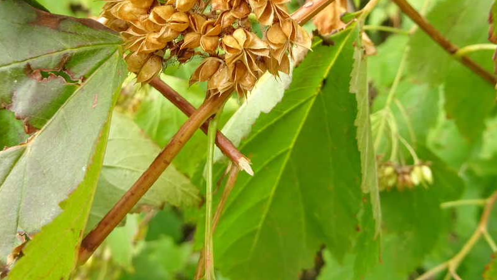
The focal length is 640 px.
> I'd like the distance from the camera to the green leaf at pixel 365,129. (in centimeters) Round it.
12 centimeters.
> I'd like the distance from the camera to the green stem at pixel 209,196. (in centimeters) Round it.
11 centimeters.
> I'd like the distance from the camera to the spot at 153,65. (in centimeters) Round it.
11 centimeters.
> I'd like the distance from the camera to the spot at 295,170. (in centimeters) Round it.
14 centimeters.
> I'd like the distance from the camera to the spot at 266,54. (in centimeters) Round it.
10 centimeters.
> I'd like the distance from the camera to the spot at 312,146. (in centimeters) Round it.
14 centimeters.
